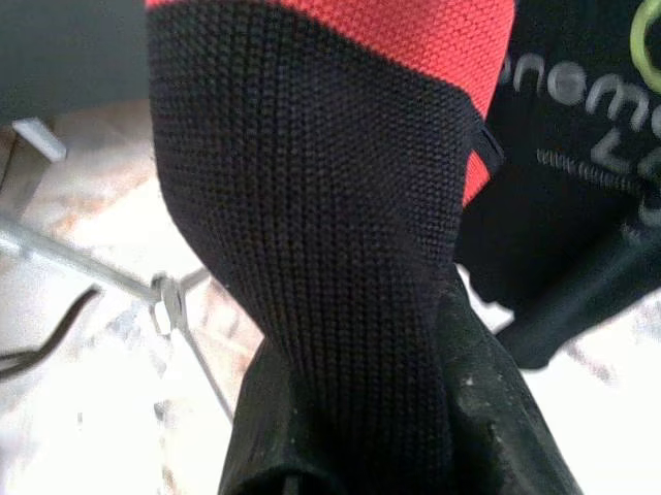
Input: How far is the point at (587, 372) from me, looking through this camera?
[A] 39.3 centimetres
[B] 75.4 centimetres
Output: [B] 75.4 centimetres
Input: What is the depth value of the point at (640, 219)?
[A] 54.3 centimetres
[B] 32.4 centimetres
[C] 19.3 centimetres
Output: [B] 32.4 centimetres
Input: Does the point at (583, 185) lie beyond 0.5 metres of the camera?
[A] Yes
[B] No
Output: [B] No
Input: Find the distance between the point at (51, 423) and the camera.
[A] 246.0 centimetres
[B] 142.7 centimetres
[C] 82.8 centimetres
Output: [C] 82.8 centimetres
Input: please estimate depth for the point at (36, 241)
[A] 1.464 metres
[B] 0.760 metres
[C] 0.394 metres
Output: [C] 0.394 metres
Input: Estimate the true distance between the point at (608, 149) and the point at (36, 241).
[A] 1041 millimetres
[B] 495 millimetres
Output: [B] 495 millimetres
